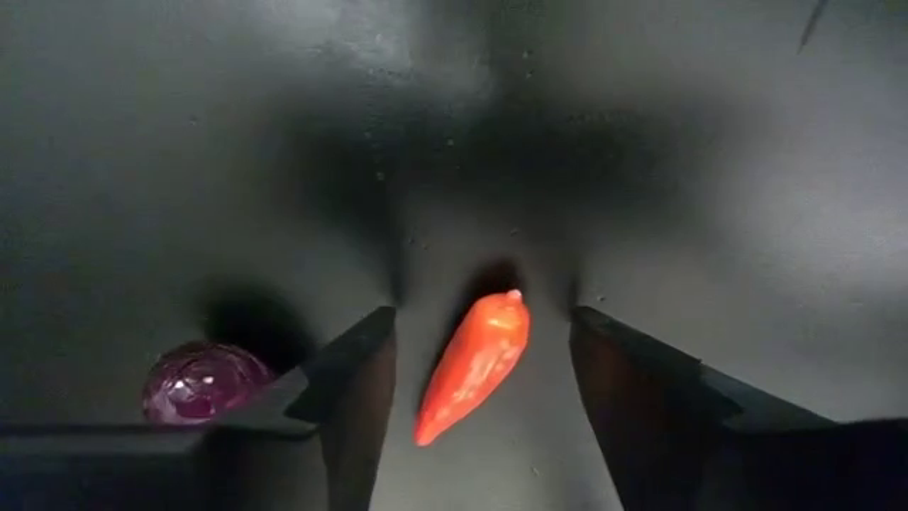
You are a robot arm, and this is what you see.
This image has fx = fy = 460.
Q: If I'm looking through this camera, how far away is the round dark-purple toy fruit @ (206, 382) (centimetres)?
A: 9.9 centimetres
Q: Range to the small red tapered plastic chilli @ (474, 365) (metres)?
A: 0.104 metres
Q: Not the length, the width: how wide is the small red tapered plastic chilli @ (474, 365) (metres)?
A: 0.015 metres
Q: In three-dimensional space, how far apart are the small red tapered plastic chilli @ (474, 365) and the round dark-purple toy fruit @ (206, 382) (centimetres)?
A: 5.9 centimetres
